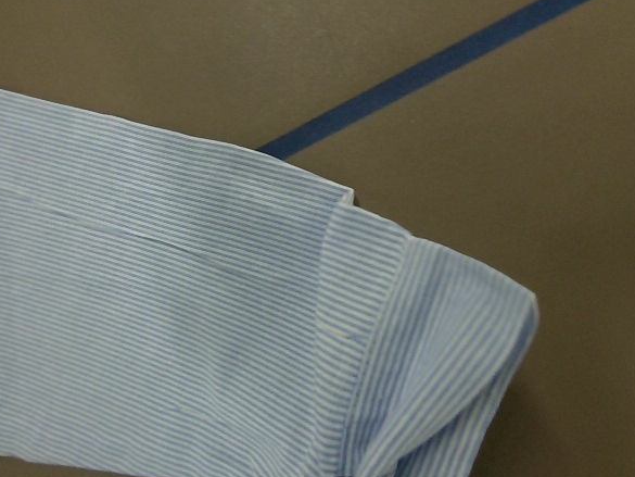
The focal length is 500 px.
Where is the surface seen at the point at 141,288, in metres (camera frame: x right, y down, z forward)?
(-0.080, 0.023, 0.228)

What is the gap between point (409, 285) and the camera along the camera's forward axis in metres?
0.18

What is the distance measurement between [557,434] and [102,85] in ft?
0.81

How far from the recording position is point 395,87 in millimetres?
211

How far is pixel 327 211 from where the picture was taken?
209mm

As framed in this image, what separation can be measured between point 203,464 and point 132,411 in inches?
1.59

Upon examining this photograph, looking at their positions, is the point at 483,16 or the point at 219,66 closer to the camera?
the point at 483,16

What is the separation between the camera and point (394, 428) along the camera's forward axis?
0.16m

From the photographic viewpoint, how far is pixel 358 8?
0.709 ft

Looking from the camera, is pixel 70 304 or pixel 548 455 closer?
pixel 548 455

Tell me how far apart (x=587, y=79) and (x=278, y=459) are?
19.1 cm

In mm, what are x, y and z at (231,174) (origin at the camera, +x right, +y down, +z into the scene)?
(-38, -28, 219)

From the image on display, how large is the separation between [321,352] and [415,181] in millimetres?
79

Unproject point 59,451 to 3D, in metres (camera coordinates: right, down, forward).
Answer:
(-0.119, 0.098, 0.231)

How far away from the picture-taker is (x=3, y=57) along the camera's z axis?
0.824ft

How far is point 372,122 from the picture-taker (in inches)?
8.34

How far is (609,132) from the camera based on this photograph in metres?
0.19

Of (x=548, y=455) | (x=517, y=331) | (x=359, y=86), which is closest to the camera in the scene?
(x=517, y=331)

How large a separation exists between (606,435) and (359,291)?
4.15 inches

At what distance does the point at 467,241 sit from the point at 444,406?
0.230 ft

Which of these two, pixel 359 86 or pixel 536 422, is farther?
pixel 359 86

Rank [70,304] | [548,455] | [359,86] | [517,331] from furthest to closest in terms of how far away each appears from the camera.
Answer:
[70,304] > [359,86] > [548,455] > [517,331]

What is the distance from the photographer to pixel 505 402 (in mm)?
194
